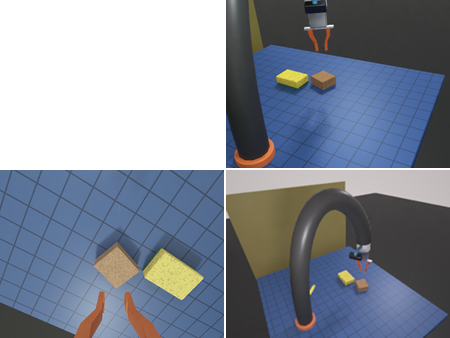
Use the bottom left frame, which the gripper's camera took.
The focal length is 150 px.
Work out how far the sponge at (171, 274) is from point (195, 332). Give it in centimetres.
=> 20.1 cm
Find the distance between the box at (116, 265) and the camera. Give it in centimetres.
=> 27.2 cm
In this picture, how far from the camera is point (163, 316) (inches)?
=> 13.8 in
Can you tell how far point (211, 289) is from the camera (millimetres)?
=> 322 mm
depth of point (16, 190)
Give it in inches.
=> 10.2 in
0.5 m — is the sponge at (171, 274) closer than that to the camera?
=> Yes
